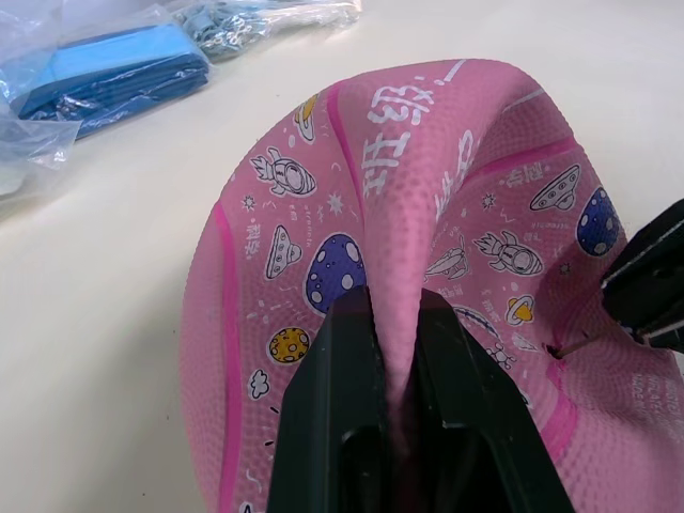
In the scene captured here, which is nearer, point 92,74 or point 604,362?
point 604,362

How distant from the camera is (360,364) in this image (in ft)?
0.199

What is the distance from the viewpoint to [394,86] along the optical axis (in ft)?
0.281

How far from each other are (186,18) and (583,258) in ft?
1.744

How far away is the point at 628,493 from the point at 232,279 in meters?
0.114

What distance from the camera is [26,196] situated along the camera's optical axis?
0.326 meters

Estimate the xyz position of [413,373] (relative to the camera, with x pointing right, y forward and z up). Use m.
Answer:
(0.011, 0.065, -0.017)

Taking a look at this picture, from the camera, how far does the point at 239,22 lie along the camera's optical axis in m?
0.485

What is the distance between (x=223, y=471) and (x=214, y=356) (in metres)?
0.030

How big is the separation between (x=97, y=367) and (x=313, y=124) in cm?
19.0

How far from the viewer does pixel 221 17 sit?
0.485 m

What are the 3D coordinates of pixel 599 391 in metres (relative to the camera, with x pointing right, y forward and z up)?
(0.076, 0.124, -0.039)

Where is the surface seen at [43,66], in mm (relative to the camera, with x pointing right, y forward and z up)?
(-272, 379, 178)

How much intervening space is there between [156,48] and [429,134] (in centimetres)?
45.8

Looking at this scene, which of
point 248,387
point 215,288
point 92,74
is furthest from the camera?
point 92,74

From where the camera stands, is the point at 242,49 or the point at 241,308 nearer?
the point at 241,308

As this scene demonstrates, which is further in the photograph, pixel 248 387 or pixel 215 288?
pixel 215 288

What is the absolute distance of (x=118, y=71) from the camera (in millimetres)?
401

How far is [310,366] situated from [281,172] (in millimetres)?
77

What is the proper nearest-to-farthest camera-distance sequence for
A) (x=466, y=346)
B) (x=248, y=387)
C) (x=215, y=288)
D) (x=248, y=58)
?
(x=466, y=346)
(x=248, y=387)
(x=215, y=288)
(x=248, y=58)

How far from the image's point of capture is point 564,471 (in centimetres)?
9.6

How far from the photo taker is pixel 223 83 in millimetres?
441

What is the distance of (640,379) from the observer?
4.84 inches
